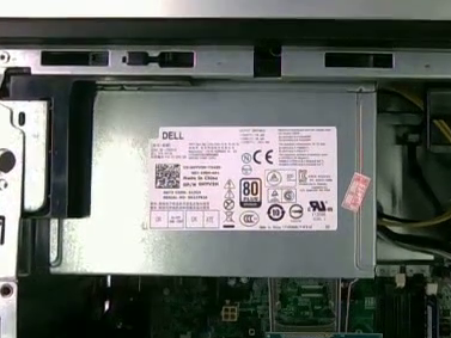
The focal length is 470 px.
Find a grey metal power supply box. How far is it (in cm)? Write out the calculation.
Position in the image: (220, 180)
Edges: (92, 180), (364, 180)
Apparent size = 364 - 92 = 272 px
Real size ≈ 11.1 cm
Distance = focal length * real size / apparent size = 470 * 11.1 / 272 = 19.2 cm
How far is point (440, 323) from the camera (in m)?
0.325
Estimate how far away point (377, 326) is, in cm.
33.0
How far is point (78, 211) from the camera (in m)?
0.190
